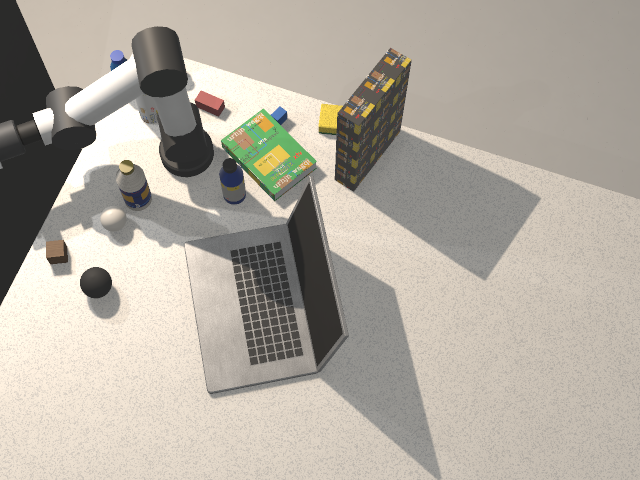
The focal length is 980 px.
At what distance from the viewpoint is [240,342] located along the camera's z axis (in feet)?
6.710

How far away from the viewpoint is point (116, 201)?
2.190m

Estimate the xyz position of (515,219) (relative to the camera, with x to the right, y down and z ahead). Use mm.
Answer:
(435, -46, 2177)

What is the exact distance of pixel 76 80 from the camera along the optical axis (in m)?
3.261

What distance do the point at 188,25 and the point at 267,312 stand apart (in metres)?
1.596

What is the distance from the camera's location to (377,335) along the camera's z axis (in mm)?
2066

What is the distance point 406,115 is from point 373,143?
3.712 feet

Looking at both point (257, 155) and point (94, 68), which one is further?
point (94, 68)

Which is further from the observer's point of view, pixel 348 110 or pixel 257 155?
pixel 257 155

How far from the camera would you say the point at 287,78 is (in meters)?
3.269

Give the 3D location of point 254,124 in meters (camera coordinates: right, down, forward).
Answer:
(-0.150, -0.264, 2.233)

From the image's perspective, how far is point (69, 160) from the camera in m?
3.025

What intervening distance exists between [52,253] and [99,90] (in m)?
0.380

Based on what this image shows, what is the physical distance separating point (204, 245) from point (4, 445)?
1.900 feet

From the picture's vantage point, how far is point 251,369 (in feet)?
6.633

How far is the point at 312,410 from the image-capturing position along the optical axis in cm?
200.0
